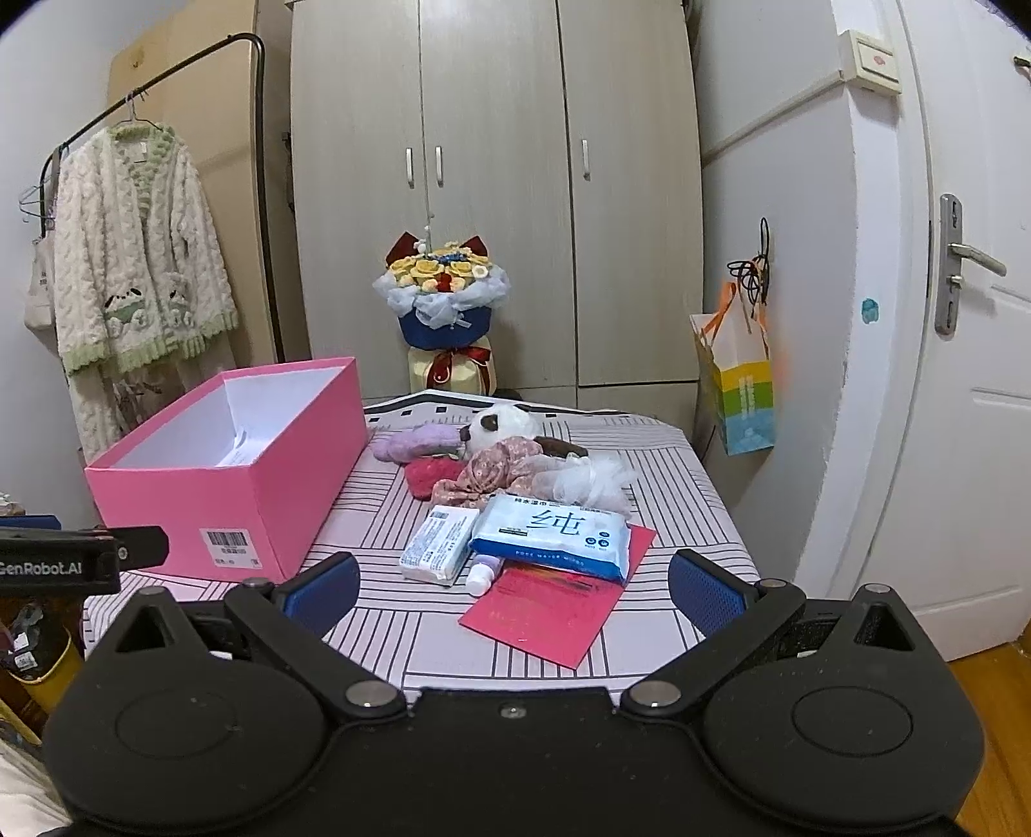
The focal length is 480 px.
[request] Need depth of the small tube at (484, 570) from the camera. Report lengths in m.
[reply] I'd estimate 0.351 metres.
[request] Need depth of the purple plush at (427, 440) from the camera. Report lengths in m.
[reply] I'd estimate 0.484 metres.
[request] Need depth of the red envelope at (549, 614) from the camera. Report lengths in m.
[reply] I'd estimate 0.322 metres.
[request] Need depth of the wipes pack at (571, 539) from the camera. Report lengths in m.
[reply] I'd estimate 0.358 metres.
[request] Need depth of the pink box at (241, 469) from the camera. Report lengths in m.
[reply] I'd estimate 0.304 metres.
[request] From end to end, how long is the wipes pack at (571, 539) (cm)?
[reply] That's around 12.1 centimetres.
